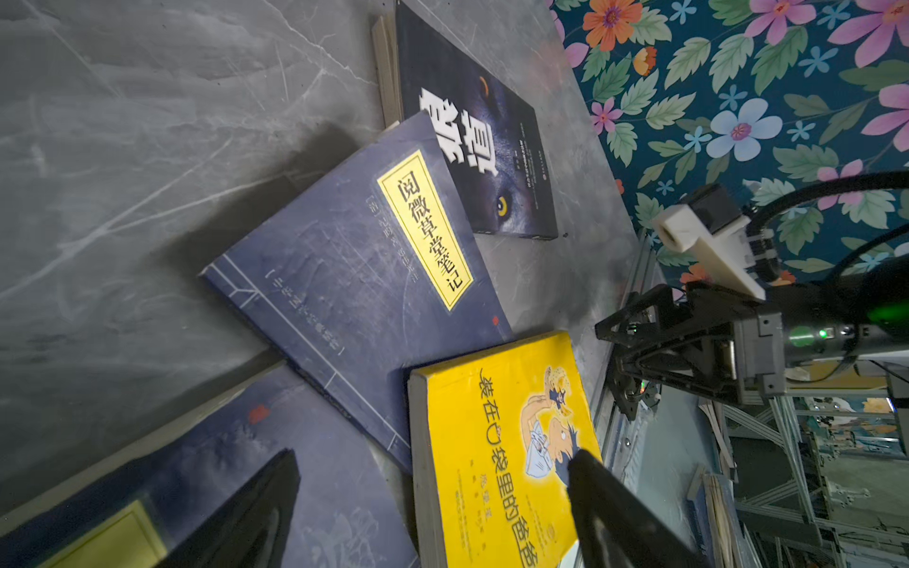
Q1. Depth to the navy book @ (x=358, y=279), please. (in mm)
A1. Around 165 mm.

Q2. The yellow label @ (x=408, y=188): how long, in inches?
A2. Probably 3.5 in.

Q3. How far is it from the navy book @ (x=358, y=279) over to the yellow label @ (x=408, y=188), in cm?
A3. Just about 6.1 cm.

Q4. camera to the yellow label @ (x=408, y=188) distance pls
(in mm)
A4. Depth: 188 mm.

